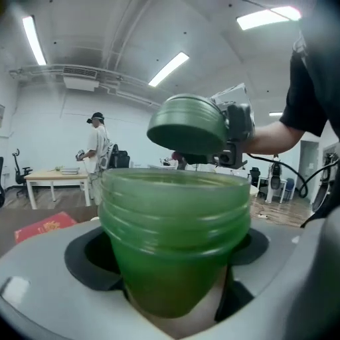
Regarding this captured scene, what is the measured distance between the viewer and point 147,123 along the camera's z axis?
3419mm

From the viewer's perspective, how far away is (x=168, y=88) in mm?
3142

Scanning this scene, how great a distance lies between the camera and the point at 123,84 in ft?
7.739

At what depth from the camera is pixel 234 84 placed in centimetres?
233.3

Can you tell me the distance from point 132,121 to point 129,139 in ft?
2.076

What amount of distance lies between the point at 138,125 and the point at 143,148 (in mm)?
854

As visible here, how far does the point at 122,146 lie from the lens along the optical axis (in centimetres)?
308.8

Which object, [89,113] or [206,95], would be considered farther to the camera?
[206,95]

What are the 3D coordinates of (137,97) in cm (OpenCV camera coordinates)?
(-100.0, -216.8, 253.3)

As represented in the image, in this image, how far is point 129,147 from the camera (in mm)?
3223

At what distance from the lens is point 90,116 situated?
229.7cm

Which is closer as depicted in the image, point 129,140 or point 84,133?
point 84,133

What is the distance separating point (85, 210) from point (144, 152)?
328.5 centimetres

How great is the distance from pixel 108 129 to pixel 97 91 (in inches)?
51.96

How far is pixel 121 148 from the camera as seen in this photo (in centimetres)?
308.6

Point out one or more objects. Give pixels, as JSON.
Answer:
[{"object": "green travel cup", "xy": [173, 232]}]

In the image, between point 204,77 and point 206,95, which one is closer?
point 204,77

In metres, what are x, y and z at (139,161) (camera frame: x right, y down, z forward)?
(-1.124, -0.325, 3.537)
